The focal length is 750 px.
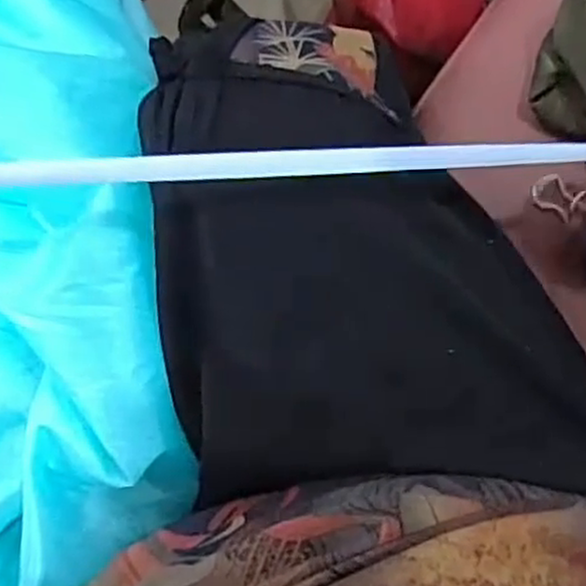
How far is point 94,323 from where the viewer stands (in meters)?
0.370

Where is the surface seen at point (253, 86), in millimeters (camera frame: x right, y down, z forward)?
(-17, -91, 334)

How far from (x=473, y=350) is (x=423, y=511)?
8.0 centimetres

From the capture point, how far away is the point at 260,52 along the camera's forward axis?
33.9 centimetres

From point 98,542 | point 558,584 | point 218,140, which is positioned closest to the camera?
point 558,584

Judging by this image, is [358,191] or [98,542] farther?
[98,542]

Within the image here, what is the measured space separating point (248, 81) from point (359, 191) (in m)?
0.068

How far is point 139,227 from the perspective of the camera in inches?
14.22

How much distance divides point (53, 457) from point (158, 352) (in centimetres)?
7.7

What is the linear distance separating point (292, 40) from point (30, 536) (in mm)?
274

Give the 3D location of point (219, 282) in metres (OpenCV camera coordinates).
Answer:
(-0.033, -0.005, 0.349)

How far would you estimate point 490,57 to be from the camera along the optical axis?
0.441m

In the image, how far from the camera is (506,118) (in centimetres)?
41.5

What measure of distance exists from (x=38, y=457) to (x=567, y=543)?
262 mm

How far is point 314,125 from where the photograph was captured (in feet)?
1.097

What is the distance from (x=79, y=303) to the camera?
367 millimetres

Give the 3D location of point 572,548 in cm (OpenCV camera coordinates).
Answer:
(9.0, 8.2, 23.0)

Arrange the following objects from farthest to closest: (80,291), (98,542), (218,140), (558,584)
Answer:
1. (98,542)
2. (80,291)
3. (218,140)
4. (558,584)

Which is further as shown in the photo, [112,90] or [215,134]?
[112,90]

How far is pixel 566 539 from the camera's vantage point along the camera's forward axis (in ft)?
0.756

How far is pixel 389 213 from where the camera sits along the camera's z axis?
0.331m

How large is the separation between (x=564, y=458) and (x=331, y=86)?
0.198 metres
